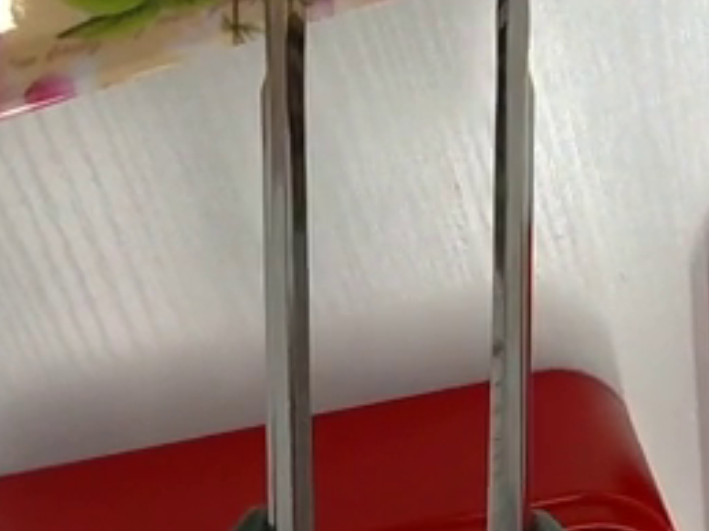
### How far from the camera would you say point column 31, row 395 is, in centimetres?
27.0

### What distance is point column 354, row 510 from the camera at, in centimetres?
23.1

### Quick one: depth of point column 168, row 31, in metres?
0.223

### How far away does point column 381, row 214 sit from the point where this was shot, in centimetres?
25.0

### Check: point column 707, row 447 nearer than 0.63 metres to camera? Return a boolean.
true

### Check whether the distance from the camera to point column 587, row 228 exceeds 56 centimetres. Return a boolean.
false

